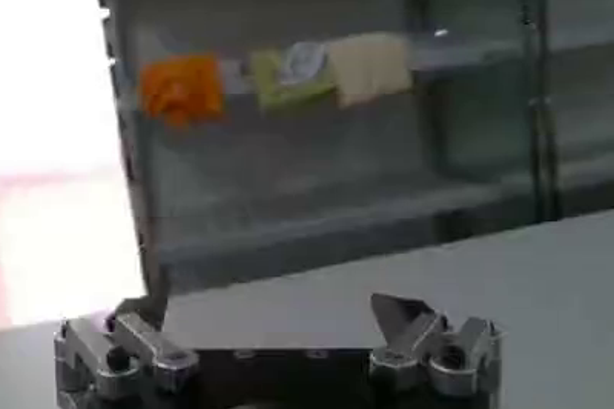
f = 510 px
Tell me the width of the fabric at (181,94) in the real world.
A. 18.7 cm B. 4.4 cm C. 9.1 cm D. 2.1 cm

A

Depth estimate for the cloth at (369,57), please.
A. 70.4 cm B. 121.3 cm

B

